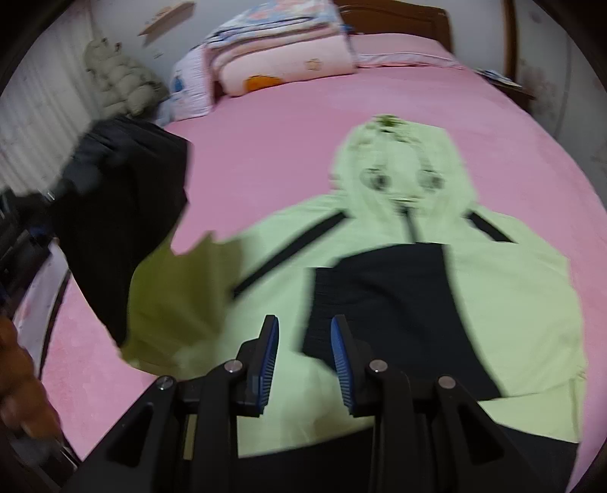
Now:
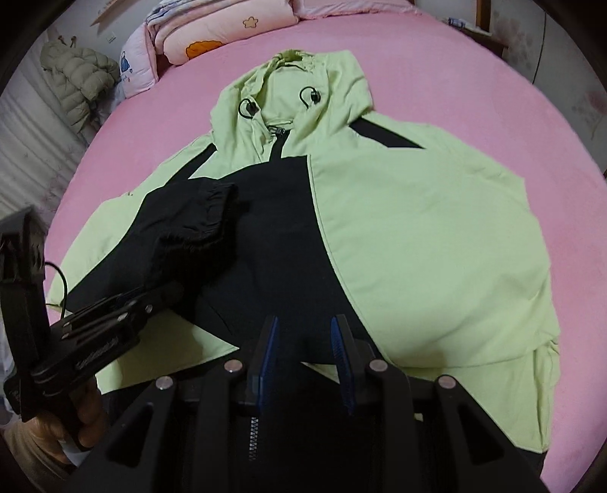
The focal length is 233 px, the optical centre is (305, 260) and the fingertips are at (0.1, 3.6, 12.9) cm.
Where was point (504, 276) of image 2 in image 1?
[560, 335]
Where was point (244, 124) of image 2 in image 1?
[373, 195]
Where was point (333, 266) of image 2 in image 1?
[469, 334]
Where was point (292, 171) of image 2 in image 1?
[436, 256]
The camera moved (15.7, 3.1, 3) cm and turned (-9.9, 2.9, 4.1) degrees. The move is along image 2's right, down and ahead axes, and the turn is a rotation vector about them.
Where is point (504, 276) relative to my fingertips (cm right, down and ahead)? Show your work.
Match in image 1: (560, 335)
Lens distortion: too large to triangulate
Estimated depth ≈ 14.9 cm
Right of the camera ≈ 17.5 cm
Down from the camera ≈ 1.4 cm
Offset = (right, down, depth) - fingertips = (17.5, 1.4, 14.9) - (0.1, 3.6, 12.9) = (17.4, -2.2, 2.0) cm
Between the fingers? no
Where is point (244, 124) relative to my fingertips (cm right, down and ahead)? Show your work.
Match in image 1: (373, 195)
Lens distortion: too large to triangulate
Estimated depth ≈ 26.5 cm
Right of the camera ≈ -8.1 cm
Down from the camera ≈ -18.2 cm
Offset = (right, down, depth) - fingertips = (-8.1, -18.2, 26.5) - (0.1, 3.6, 12.9) = (-8.2, -21.8, 13.6) cm
Between the fingers? no
